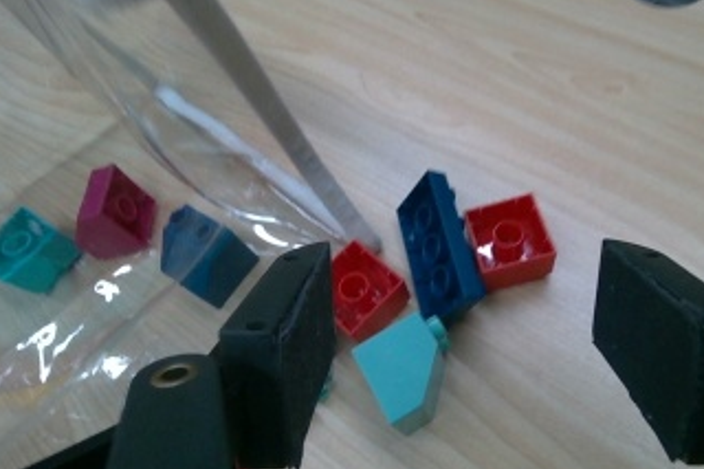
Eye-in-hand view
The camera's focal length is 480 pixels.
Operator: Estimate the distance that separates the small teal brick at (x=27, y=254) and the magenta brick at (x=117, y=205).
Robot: 5.1 cm
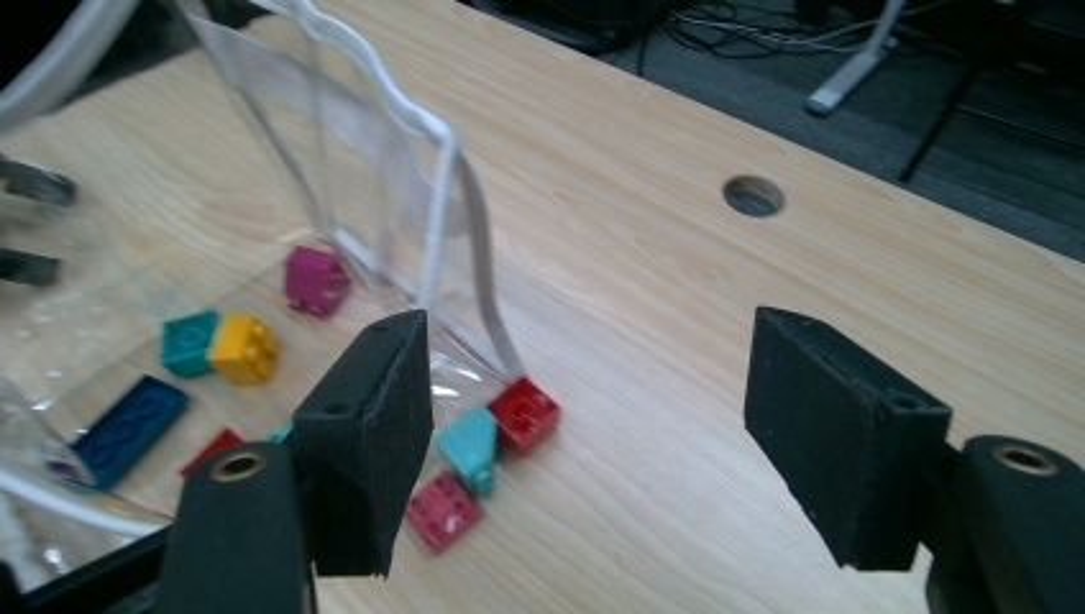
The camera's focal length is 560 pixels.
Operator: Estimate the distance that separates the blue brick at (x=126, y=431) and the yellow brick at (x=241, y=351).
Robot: 7.6 cm
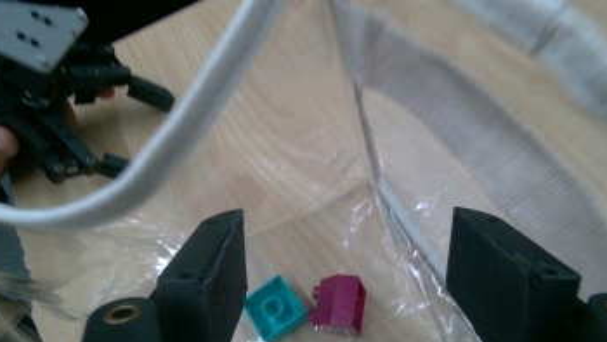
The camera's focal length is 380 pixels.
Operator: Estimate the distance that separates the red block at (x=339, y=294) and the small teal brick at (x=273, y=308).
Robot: 4.6 cm
